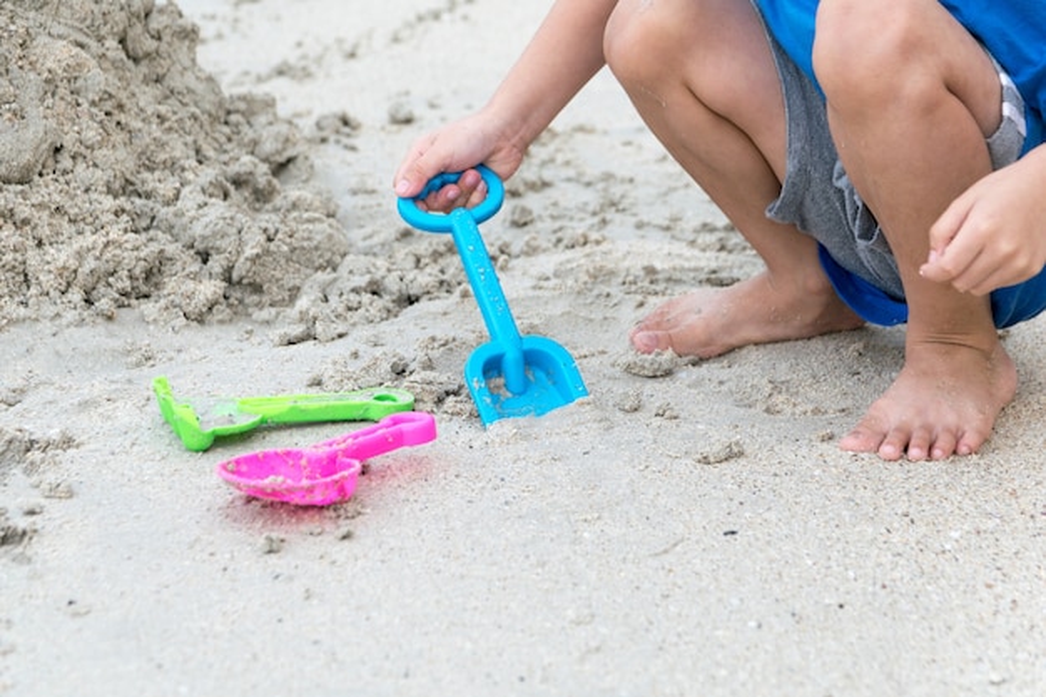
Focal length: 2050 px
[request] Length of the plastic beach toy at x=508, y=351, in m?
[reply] About 0.197 metres.
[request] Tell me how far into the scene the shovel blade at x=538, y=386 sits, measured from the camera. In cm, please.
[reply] About 157.3 centimetres.
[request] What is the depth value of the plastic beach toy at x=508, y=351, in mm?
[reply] About 1561 millimetres.
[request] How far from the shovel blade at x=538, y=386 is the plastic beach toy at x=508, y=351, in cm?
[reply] About 3.8 centimetres.
